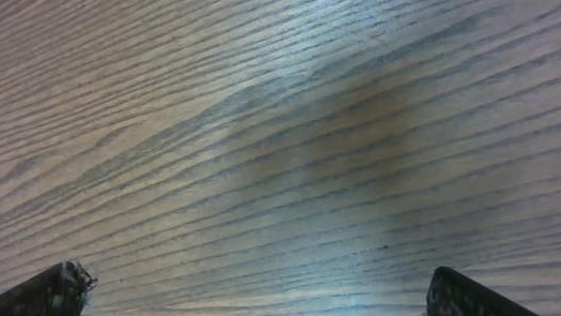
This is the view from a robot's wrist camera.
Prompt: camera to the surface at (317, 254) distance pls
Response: 20 cm.

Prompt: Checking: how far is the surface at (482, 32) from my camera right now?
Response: 16 cm.

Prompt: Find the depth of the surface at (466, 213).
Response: 18 cm.

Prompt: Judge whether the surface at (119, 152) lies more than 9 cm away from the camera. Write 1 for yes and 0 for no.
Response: 1

